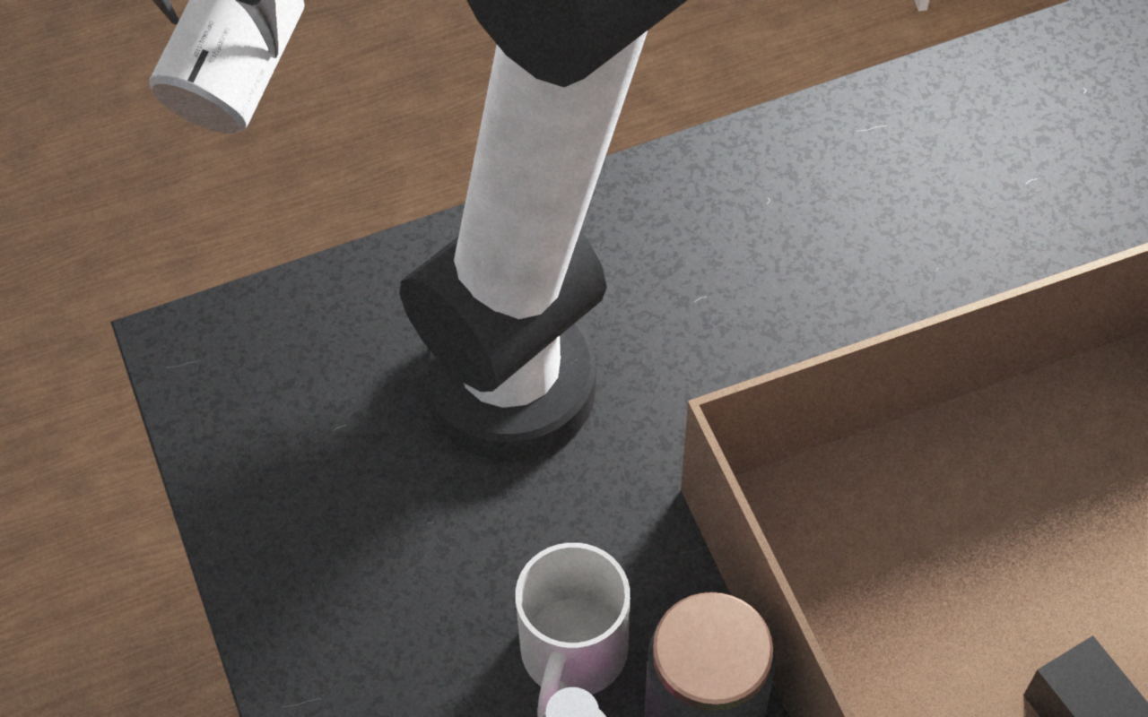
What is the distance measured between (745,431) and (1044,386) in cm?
24.0

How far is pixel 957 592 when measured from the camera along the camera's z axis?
1152mm

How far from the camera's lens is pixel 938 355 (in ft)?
3.833

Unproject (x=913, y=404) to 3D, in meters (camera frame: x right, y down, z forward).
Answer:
(0.240, 0.033, 1.217)

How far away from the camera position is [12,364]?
2.389 m

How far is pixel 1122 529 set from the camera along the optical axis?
3.858 ft

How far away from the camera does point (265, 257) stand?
2.482m

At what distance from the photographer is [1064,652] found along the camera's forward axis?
1128 mm

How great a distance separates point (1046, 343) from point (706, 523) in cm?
27.9

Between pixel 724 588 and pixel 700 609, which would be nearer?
pixel 700 609

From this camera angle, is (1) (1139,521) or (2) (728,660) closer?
(2) (728,660)

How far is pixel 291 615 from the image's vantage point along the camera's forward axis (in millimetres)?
1153

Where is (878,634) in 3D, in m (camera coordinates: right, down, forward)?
(0.201, 0.182, 1.137)

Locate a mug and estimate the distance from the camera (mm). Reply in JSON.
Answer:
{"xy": [572, 611], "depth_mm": 1147}

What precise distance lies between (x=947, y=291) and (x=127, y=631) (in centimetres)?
128.2

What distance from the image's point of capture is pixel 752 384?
3.625ft

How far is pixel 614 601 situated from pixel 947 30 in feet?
5.915

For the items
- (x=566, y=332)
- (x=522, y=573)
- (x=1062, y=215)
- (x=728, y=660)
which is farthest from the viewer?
(x=1062, y=215)
